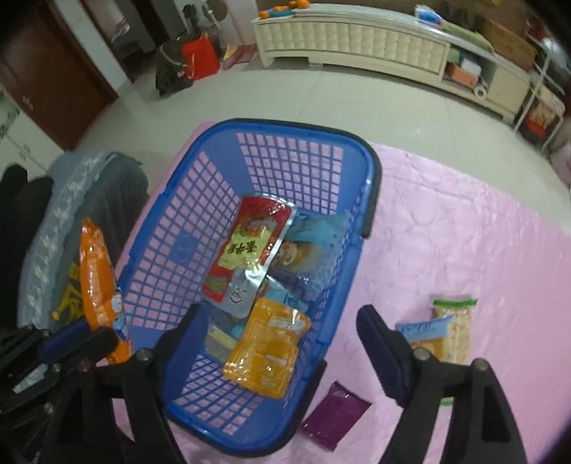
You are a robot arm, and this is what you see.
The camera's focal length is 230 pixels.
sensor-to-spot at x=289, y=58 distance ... 126 cm
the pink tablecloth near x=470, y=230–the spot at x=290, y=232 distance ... 25 cm
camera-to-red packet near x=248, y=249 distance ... 24 cm
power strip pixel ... No power strip visible
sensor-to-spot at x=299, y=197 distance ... 27 cm
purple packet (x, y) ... x=336, y=414
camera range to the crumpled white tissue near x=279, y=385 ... Not in view
